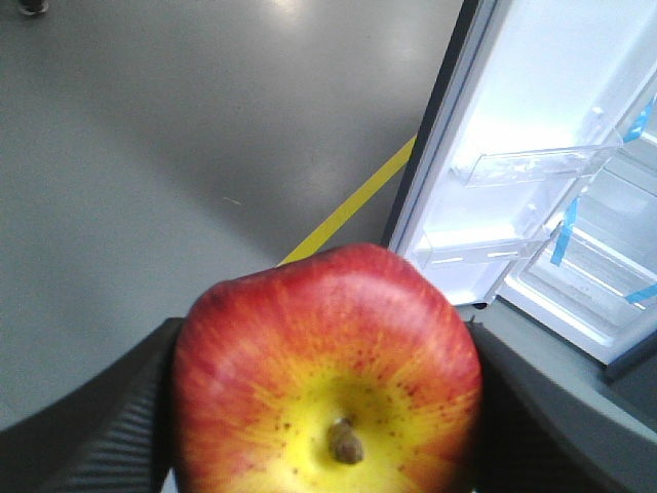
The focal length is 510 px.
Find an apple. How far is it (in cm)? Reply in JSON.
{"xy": [329, 349], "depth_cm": 10.0}
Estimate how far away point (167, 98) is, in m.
1.946
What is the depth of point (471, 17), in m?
0.702
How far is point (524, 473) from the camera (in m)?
0.083
